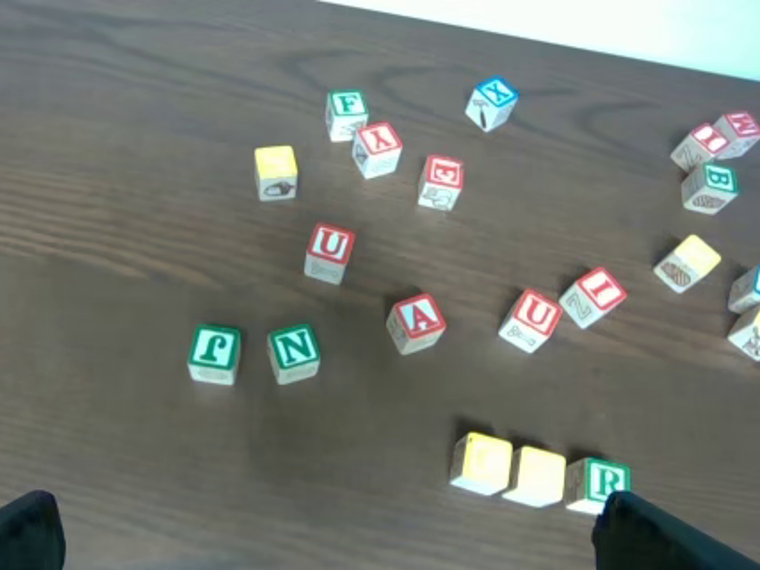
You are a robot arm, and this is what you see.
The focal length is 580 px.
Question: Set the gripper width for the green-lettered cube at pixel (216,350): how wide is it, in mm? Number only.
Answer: 32

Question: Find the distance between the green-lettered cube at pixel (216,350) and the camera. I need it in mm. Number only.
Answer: 383

